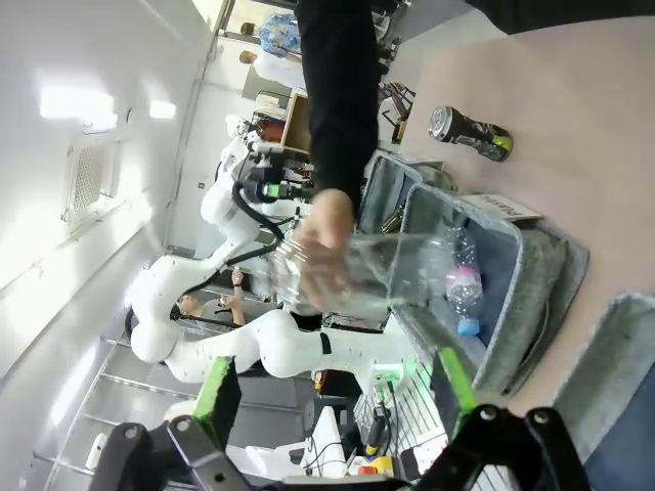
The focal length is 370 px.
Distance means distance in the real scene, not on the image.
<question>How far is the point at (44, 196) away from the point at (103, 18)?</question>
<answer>1.38 metres</answer>
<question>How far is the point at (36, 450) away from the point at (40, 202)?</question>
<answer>2.05 metres</answer>
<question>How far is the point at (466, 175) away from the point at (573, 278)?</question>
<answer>0.33 metres</answer>
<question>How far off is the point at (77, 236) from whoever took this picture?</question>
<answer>2.58 metres</answer>
